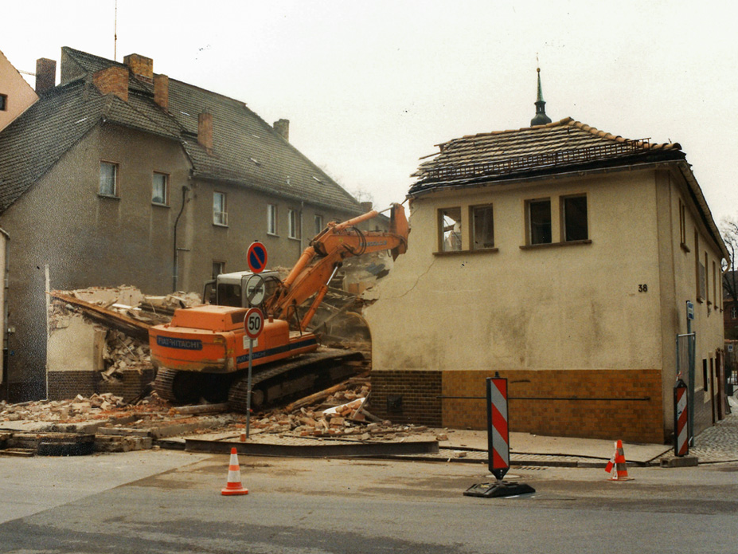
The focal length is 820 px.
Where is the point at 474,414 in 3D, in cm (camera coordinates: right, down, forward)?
(207, 272, 1625)

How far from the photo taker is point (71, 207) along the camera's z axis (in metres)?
27.5

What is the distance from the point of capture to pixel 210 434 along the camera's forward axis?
15.4 m

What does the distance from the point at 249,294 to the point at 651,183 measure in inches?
303

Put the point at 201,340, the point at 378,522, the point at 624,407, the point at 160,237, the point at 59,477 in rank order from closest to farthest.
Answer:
the point at 378,522 < the point at 59,477 < the point at 624,407 < the point at 201,340 < the point at 160,237

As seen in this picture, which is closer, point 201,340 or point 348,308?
point 201,340

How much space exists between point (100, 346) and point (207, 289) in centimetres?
361

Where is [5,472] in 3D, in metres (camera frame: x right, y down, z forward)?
(-5.00, 2.69, 11.21)

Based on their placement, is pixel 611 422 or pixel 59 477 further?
pixel 611 422

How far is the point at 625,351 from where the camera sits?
15102 mm

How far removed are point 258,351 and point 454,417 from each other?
16.3ft

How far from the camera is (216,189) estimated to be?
3351cm

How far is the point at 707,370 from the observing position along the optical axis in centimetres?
2090

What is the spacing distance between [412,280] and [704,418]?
311 inches

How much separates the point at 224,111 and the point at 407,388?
27064 millimetres

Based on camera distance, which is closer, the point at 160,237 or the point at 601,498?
the point at 601,498

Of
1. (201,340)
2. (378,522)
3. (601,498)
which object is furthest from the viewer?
(201,340)

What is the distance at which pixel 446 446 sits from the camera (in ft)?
45.9

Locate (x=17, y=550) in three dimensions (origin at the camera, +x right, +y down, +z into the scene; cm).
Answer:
(-279, 217, 646)

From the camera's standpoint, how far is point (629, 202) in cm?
1545

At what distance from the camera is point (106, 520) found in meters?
7.66

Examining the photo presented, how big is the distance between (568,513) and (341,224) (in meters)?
14.0

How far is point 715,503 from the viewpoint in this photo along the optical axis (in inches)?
317
